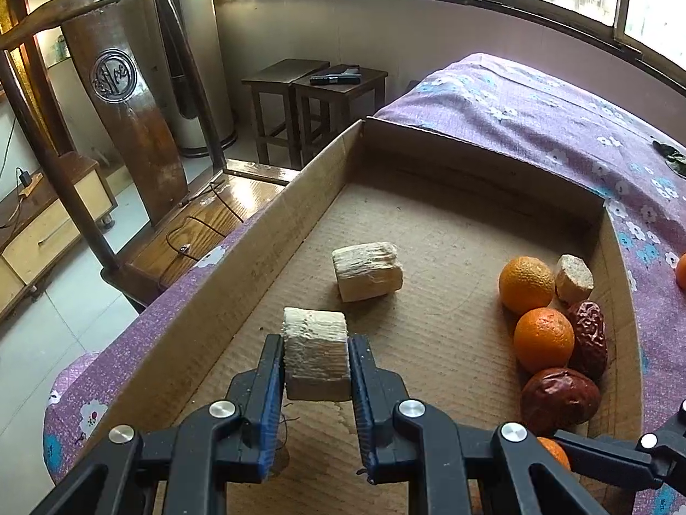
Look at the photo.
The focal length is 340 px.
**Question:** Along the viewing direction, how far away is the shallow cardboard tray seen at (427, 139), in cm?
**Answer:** 22.6 cm

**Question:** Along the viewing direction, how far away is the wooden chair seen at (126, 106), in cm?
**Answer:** 50.2 cm

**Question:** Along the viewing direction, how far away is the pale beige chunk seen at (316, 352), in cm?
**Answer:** 10.4 cm

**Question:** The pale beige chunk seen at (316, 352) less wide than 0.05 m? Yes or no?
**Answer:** yes

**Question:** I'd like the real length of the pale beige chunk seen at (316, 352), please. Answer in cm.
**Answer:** 3.1 cm

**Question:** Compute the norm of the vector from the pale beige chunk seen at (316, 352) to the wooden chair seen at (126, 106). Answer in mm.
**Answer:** 612 mm

